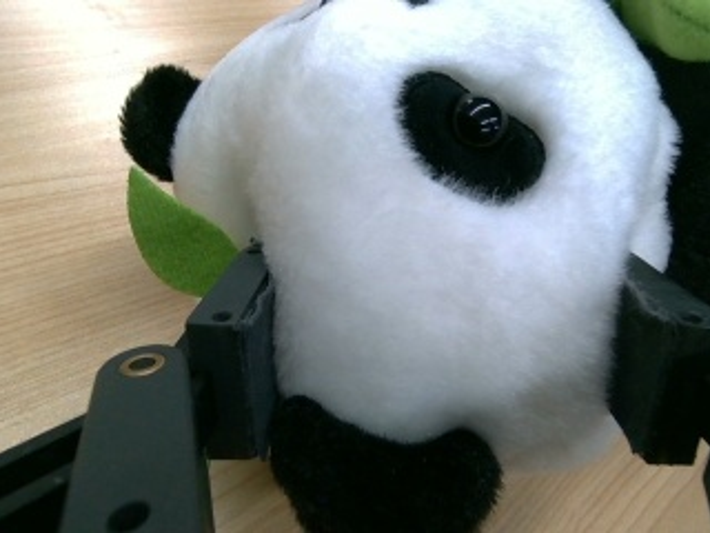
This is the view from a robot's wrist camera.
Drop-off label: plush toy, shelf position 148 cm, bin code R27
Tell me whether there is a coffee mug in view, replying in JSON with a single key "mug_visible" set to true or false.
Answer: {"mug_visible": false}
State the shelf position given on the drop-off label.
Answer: 148 cm
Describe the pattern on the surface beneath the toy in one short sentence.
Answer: It has a light brown wood grain with fine streaks.
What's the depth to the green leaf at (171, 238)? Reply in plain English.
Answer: Looks like 11.0 centimeters.
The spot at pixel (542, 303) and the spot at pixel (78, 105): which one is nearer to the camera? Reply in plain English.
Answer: The spot at pixel (542, 303) is nearer.
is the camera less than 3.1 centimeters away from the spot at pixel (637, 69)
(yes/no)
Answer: No
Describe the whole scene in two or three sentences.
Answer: A black and white plush panda lies on a light wooden surface, with its face filling much of the view. The dark jaws of a gripper are positioned on either side of it. Green parts show at the left and in the top right corner.
